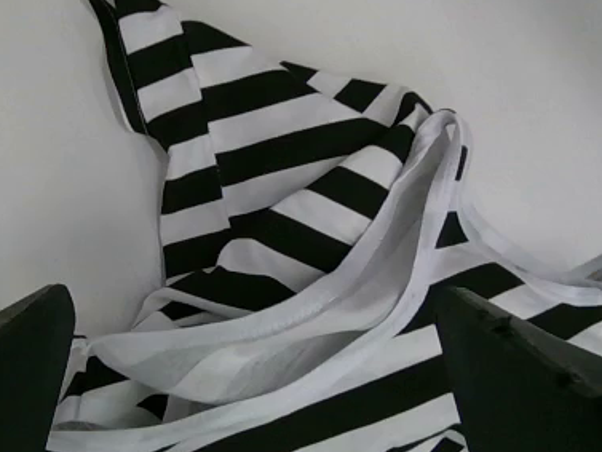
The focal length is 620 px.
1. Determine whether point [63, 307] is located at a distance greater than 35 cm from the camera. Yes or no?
no
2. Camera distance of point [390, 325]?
31.7 cm
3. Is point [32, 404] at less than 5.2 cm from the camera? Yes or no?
no
